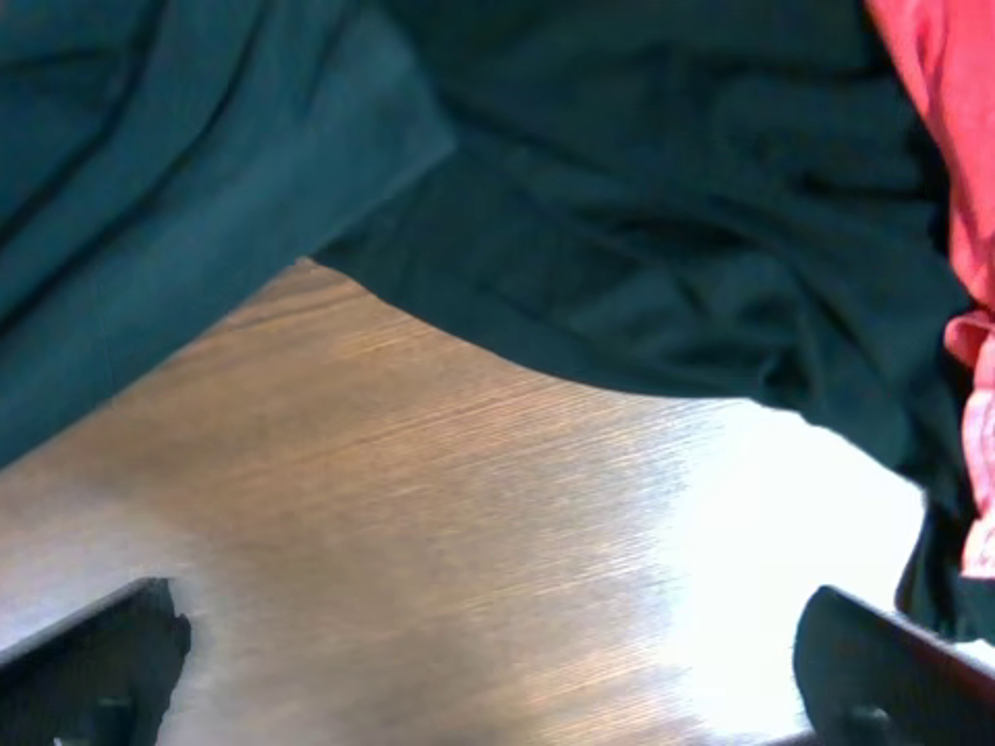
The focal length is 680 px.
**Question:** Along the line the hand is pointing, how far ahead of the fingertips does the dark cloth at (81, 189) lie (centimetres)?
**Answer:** 25.9 centimeters

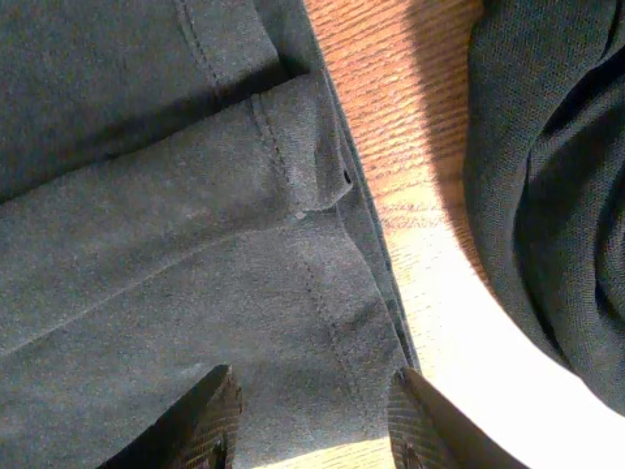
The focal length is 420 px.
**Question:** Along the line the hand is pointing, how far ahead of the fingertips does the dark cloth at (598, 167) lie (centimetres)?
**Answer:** 5.0 centimeters

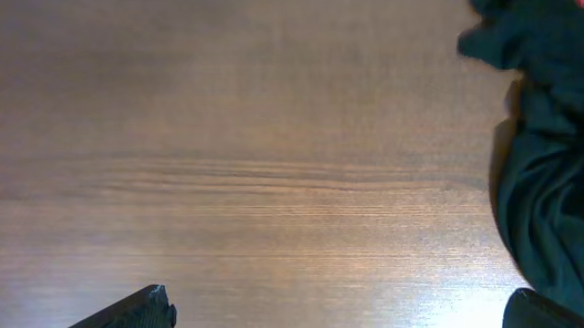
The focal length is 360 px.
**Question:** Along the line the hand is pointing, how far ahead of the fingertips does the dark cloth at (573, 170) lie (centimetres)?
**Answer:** 26.4 centimeters

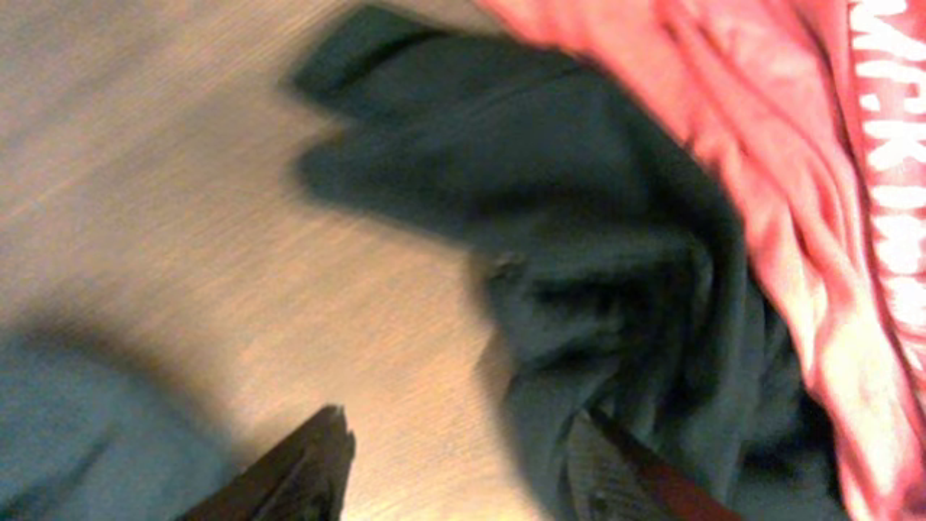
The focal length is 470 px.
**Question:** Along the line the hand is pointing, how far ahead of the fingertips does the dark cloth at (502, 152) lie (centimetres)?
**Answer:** 15.7 centimeters

